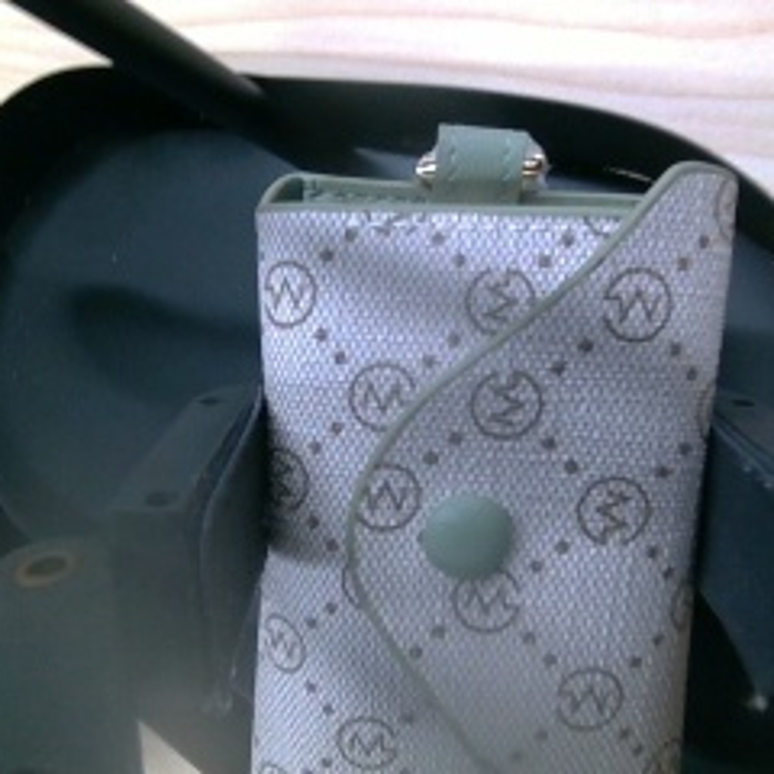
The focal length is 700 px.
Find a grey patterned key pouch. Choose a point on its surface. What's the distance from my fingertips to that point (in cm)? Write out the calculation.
Where the fingertips would meet: pixel (460, 427), depth ≈ 11.2 cm
Grey patterned key pouch: pixel (495, 311), depth ≈ 7.7 cm
Ahead = object depth - fingertip depth = 7.7 - 11.2 = -3.5 cm
Right of the fingertips ≈ 0.1 cm
Down from the fingertips ≈ -1.5 cm
Distance = √(ahead² + right² + down²) = √((-3.5)² + 0.1² + (-1.5)²) = 3.8 cm
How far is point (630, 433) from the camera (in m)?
0.08
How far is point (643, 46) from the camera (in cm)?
15.5
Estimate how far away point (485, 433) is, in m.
0.08
